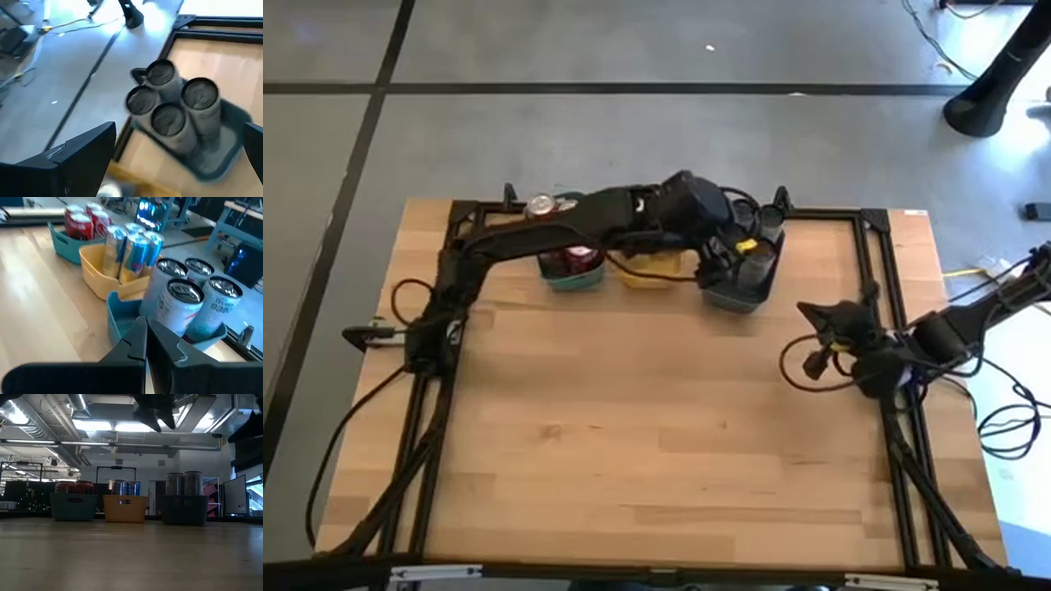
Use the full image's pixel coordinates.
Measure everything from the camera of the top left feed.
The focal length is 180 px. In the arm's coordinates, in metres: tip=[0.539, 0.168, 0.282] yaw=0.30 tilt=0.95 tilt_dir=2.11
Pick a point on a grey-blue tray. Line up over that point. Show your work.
Grey-blue tray: pixel (220, 158)
Where the gripper would land: (209, 185)
Offset right in the image ≈ 0.030 m
Offset up in the image ≈ 0.046 m
Image right, in the arm's axes = (cos(yaw), sin(yaw)) = (cos(0.30), sin(0.30)) = (0.955, 0.296)
Image up, in the arm's axes = (-sin(yaw), cos(yaw)) = (-0.296, 0.955)
Move = offset right × image right + offset up × image up = 0.030 × (0.955, 0.296) + 0.046 × (-0.296, 0.955) = (0.015, 0.053) m
New position = tip + move = (0.539, 0.168) + (0.015, 0.053) = (0.554, 0.221) m
Length of the move = √(0.015² + 0.053²) = 0.055 m
Lined up before moving (within 0.02 m)? 0.055 ≥ 0.02, so no
